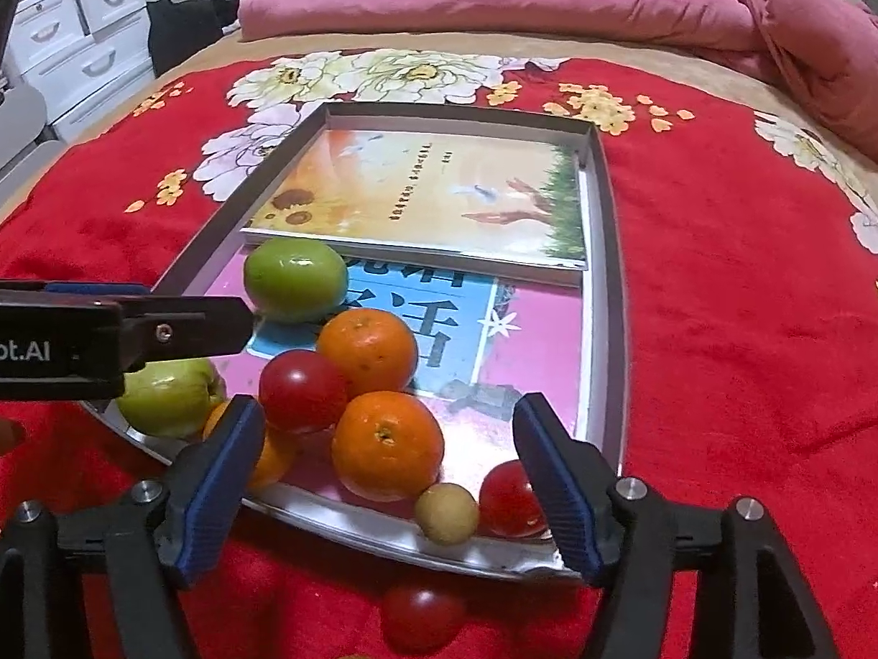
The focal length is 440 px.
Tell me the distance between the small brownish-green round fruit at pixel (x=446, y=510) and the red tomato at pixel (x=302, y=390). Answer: 6.4 cm
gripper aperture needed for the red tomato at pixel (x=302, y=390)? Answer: 3.2 cm
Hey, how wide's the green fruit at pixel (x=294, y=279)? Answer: 5.2 cm
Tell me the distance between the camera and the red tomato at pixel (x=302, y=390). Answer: 14.6 cm
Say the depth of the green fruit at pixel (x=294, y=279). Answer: 20.5 cm
